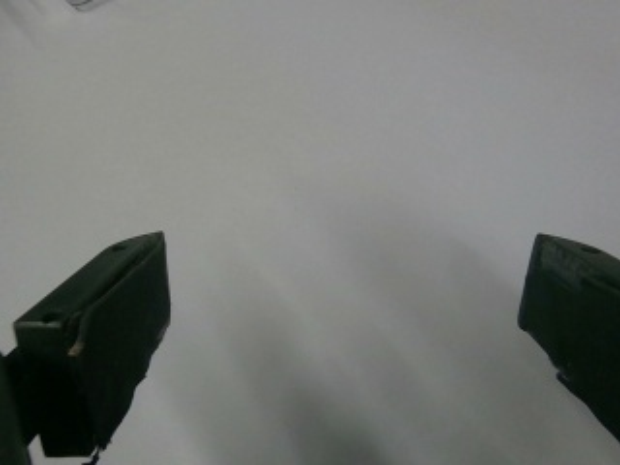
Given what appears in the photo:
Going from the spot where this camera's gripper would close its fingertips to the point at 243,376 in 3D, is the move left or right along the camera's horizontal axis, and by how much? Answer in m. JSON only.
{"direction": "left", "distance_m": 0.029}

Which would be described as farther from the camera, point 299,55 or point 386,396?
point 299,55

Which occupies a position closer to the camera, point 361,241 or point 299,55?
point 361,241

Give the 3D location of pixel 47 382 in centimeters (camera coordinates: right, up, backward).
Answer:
(-3.9, -2.2, -6.1)

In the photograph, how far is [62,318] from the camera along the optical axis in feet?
0.20

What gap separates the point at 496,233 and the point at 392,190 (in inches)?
1.72

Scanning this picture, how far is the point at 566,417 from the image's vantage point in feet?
0.41

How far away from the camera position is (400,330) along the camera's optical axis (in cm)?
14.4

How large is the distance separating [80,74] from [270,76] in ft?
0.39

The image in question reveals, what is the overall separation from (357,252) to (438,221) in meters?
0.04

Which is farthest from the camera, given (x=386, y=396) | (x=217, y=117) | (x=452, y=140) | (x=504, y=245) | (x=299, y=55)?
(x=299, y=55)

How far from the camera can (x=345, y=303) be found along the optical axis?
0.496 ft

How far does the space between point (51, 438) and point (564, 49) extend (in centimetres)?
26.2

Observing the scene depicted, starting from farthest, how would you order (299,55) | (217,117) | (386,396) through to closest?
(299,55), (217,117), (386,396)

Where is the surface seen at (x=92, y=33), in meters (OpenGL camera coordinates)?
(-0.146, 0.133, -0.278)

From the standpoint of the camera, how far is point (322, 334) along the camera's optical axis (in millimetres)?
146

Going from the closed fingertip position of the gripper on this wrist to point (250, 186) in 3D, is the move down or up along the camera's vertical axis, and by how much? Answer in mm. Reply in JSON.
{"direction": "up", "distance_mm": 27}

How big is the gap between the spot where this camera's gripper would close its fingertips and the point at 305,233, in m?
0.06

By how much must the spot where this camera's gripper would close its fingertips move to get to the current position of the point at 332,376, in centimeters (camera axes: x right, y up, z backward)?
(0.1, -4.1, -2.5)

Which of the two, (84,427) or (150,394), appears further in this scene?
(150,394)

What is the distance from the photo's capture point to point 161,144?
20.8cm

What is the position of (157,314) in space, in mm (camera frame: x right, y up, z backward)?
(-32, -17, -87)

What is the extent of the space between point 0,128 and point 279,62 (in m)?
0.16

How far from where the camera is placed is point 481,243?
159mm

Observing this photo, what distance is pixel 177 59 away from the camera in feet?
0.82

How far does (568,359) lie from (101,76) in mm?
269

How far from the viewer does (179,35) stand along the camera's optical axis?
26.4 cm
